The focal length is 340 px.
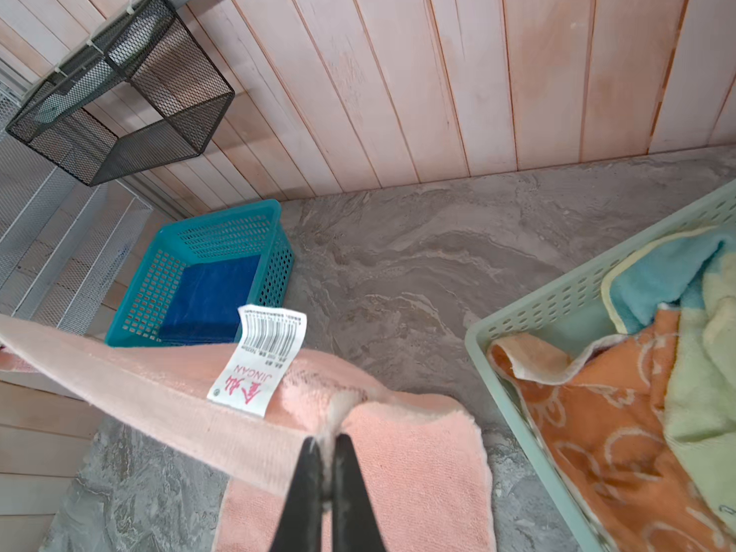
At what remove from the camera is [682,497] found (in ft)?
0.907

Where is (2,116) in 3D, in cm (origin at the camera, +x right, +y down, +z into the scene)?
(-63.0, -25.9, 49.0)

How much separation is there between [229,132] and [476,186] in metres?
0.424

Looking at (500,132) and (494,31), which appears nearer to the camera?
(494,31)

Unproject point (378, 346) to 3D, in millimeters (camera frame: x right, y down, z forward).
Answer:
(10, 89, 460)

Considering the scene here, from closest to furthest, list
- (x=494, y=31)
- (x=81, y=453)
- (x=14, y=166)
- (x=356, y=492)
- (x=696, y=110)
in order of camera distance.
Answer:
(x=356, y=492)
(x=494, y=31)
(x=696, y=110)
(x=14, y=166)
(x=81, y=453)

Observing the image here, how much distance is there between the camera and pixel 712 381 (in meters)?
0.289

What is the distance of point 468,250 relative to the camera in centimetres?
47.2

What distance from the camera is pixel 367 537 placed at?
63mm

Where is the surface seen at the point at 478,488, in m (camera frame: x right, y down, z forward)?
(0.101, 0.187, 0.338)

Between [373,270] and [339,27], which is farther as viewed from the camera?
[373,270]

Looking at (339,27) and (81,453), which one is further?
(81,453)

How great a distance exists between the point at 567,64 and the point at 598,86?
44 mm

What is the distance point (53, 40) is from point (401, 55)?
553 mm

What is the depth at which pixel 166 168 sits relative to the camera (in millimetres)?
687

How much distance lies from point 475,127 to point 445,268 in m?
0.182

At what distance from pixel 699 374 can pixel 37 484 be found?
99.3 cm

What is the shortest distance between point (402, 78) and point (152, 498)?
0.680m

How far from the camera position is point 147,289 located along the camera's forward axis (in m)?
0.621

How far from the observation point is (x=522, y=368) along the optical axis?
30.4 centimetres

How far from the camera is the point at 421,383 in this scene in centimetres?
41.9

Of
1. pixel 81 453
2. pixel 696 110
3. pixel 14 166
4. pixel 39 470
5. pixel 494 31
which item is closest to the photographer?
pixel 494 31

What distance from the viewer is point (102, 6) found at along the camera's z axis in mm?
406
